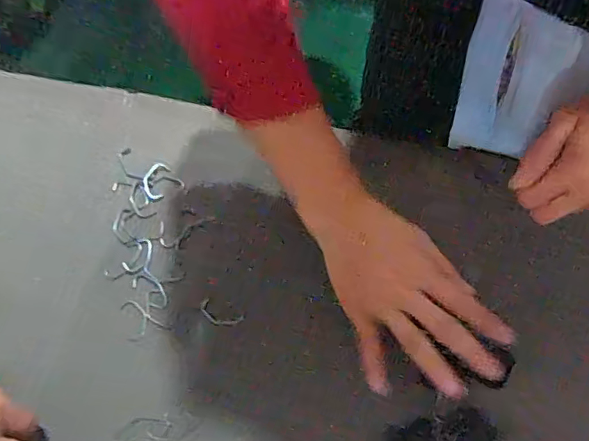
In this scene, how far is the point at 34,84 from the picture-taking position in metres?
0.66

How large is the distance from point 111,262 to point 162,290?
54 mm

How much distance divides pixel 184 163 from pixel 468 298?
0.27 metres

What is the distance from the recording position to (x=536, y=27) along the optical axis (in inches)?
13.61

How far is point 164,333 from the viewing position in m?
0.40

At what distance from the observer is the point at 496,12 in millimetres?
356

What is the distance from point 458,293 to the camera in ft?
1.12

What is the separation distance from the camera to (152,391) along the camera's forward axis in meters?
0.39

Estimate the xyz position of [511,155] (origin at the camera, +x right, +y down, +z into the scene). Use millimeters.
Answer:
(157, -47, 339)

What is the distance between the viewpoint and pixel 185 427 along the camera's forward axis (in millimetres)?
378

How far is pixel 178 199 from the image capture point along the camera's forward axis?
45.2 centimetres

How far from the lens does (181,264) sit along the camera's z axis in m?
0.43

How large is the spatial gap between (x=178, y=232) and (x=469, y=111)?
0.26 meters

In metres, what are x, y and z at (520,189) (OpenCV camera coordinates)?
(0.161, -0.023, 0.333)

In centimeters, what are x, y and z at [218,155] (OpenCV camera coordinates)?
(-6.2, -5.5, 45.6)

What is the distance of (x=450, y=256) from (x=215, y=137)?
0.23 meters
